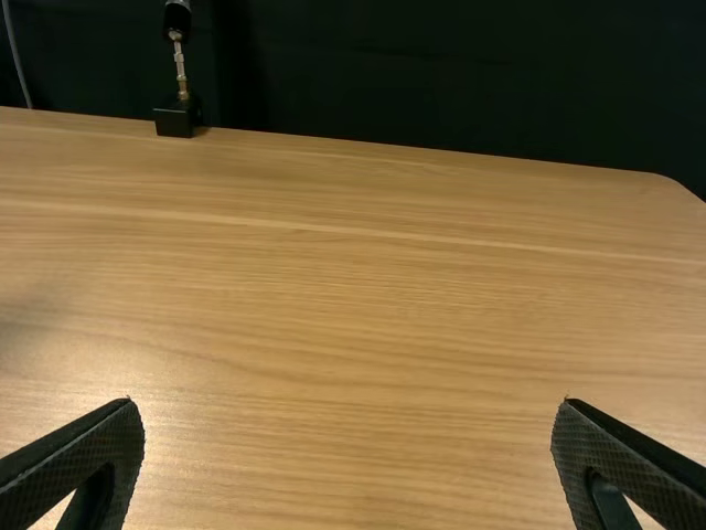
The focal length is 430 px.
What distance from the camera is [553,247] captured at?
42.8cm

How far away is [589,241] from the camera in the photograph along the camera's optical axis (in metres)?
0.445

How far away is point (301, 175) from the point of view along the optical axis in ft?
1.647

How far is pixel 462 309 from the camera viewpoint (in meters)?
0.342

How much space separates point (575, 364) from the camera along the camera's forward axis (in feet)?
1.001

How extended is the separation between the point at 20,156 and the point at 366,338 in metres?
0.453

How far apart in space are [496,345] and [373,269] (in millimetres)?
118

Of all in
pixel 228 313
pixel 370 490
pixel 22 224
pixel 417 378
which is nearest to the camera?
pixel 370 490

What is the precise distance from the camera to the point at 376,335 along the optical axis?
1.018 feet

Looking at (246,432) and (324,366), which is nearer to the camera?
(246,432)

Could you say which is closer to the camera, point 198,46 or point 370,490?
point 370,490

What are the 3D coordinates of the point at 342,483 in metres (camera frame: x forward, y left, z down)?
(0.223, 0.002, 0.113)

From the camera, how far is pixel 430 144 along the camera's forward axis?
0.720 m

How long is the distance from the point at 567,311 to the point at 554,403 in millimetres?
103

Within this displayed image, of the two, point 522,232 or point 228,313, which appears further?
point 522,232

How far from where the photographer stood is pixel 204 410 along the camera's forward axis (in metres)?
0.249

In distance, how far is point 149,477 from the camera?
216 mm

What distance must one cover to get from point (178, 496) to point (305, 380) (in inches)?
3.72

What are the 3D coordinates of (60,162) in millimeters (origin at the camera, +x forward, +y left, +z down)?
(471, 318, -116)

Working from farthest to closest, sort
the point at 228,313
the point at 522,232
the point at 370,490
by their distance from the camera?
the point at 522,232 → the point at 228,313 → the point at 370,490

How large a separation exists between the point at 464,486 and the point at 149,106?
2.431 ft

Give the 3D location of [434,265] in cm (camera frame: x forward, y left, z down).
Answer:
(38.6, -7.9, -0.1)

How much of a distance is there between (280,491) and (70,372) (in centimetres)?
15.2
